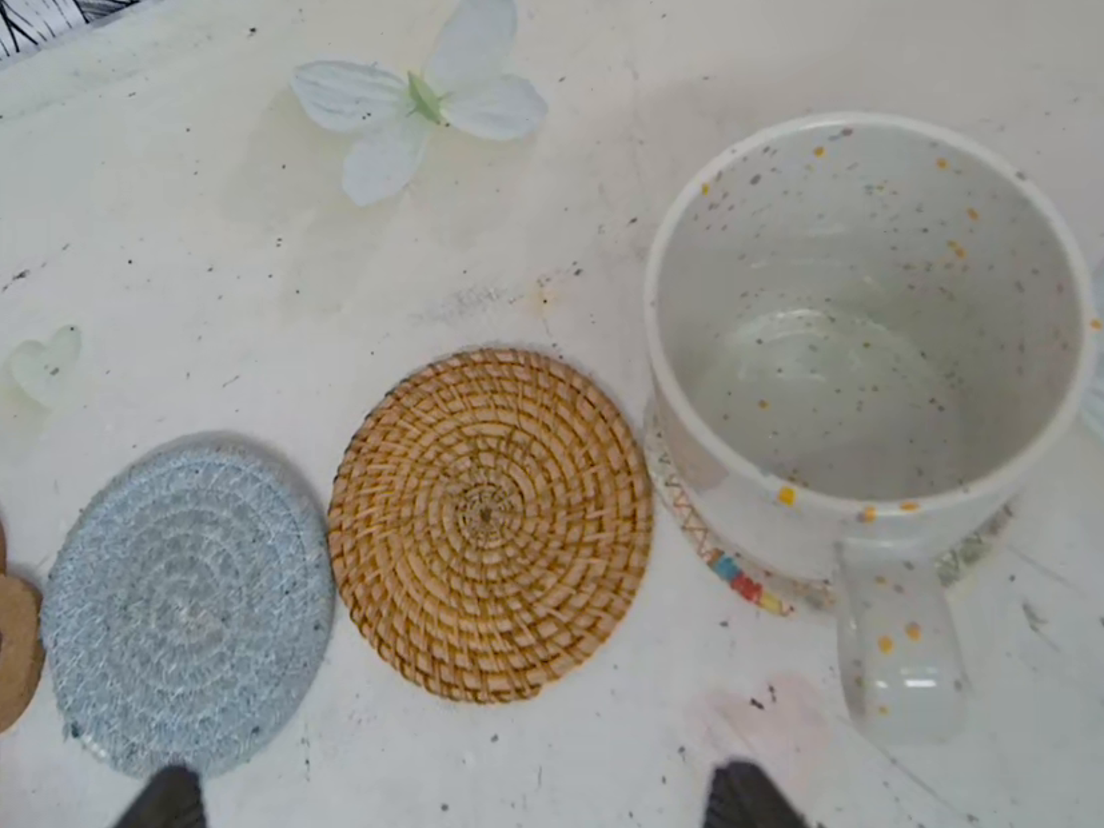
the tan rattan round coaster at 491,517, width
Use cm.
10.5
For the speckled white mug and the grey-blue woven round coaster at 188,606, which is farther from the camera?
grey-blue woven round coaster
